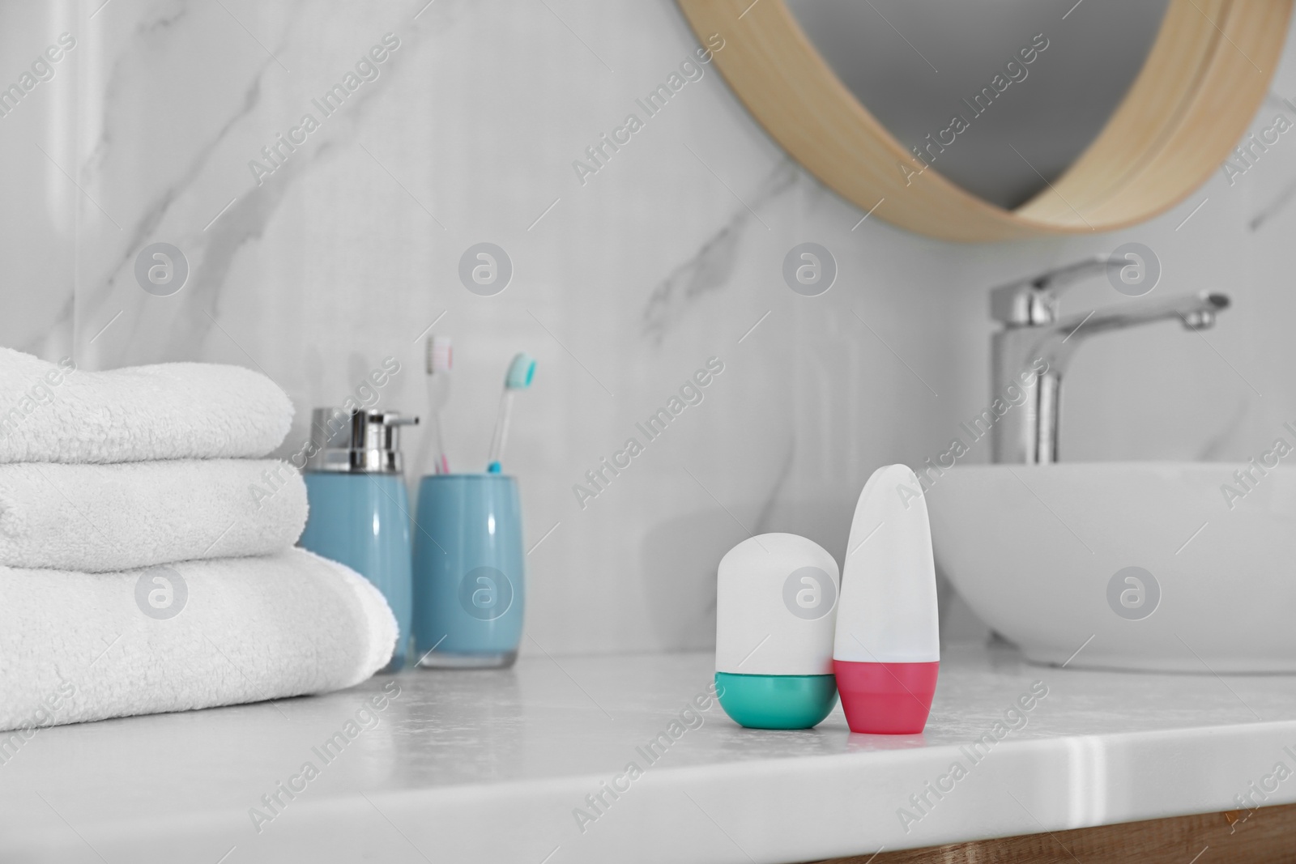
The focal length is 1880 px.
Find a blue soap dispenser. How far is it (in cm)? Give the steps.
Position in the image: (362, 504)
Edges: (341, 408), (401, 667)
Size in pixels = √((401 − 341)² + (667 − 408)²) = 266 px
Actual size ≈ 14.2 cm
Depth = focal length × actual size / size in pixels = 1880 × 14.2 / 266 = 100.4 cm
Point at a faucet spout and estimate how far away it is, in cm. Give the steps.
Position in the image: (1051, 358)
Edges: (991, 427), (1225, 295)
Size in pixels = √((1225 − 991)² + (427 − 295)²) = 269 px
Actual size ≈ 17.3 cm
Depth = focal length × actual size / size in pixels = 1880 × 17.3 / 269 = 120.9 cm
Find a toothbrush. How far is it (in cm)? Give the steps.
Position in the image: (438, 397)
Edges: (436, 473), (440, 336)
Size in pixels = √((440 − 436)² + (473 − 336)²) = 137 px
Actual size ≈ 7.9 cm
Depth = focal length × actual size / size in pixels = 1880 × 7.9 / 137 = 108.4 cm
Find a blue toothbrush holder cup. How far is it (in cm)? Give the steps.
Position in the image: (468, 570)
Edges: (466, 666), (468, 474)
Size in pixels = √((468 − 466)² + (666 − 474)²) = 192 px
Actual size ≈ 10.6 cm
Depth = focal length × actual size / size in pixels = 1880 × 10.6 / 192 = 103.8 cm
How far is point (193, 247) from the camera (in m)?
1.015
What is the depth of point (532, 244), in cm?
112.2
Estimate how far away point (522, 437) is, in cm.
111.1
